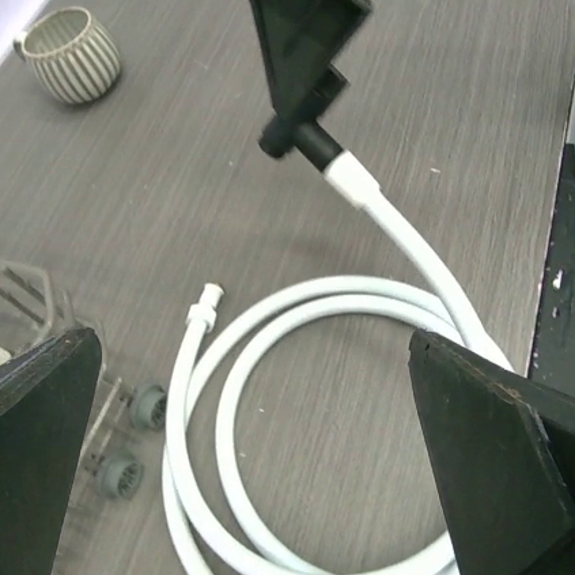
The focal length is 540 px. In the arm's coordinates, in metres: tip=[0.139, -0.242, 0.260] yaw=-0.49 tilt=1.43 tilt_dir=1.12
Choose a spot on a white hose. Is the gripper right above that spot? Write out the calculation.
White hose: pixel (426, 574)
Going straight down, the gripper lands at: (358, 488)
Offset right in the picture ≈ 0.037 m
Offset up in the picture ≈ -0.052 m
Picture right, in the arm's axes = (cos(yaw), sin(yaw)) = (cos(-0.49), sin(-0.49)) = (0.882, -0.471)
Picture up, in the arm's axes = (-sin(yaw), cos(yaw)) = (0.471, 0.882)
Move = offset right × picture right + offset up × picture up = 0.037 × (0.882, -0.471) + (-0.052) × (0.471, 0.882) = (0.008, -0.063) m
Goal = tip + move = (0.139, -0.242) + (0.008, -0.063) = (0.147, -0.305) m
Length of the move = √(0.008² + (-0.063)²) = 0.064 m
Lined up (within 0.02 m)? 0.064 ≥ 0.02, so no
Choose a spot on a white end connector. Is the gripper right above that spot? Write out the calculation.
White end connector: pixel (344, 173)
Going straight down, the gripper lands at: (358, 488)
Offset right in the picture ≈ 0.023 m (measured parallel to the ground, though from here the point appears left of the landing spot)
Offset up in the picture ≈ 0.154 m
Picture right, in the arm's axes = (cos(yaw), sin(yaw)) = (cos(-0.49), sin(-0.49)) = (0.882, -0.471)
Picture up, in the arm's axes = (-sin(yaw), cos(yaw)) = (0.471, 0.882)
Move = offset right × picture right + offset up × picture up = 0.023 × (0.882, -0.471) + 0.154 × (0.471, 0.882) = (0.093, 0.125) m
Goal = tip + move = (0.139, -0.242) + (0.093, 0.125) = (0.232, -0.117) m
Length of the move = √(0.093² + 0.125²) = 0.156 m
Lined up (within 0.02 m)? 0.156 ≥ 0.02, so no
